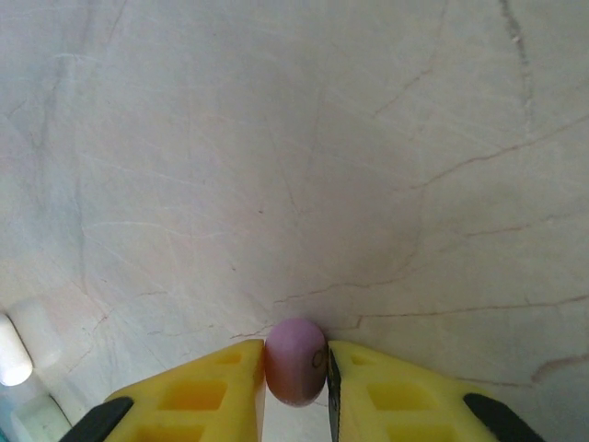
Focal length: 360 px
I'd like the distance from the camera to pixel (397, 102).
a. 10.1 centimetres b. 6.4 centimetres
b.
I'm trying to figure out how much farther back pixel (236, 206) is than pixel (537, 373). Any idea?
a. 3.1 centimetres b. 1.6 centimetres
a.
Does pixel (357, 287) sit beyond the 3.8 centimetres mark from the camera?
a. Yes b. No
a.
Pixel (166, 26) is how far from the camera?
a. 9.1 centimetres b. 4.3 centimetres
a.
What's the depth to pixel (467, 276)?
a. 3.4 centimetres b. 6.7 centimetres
b.
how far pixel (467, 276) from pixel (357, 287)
2.4 centimetres
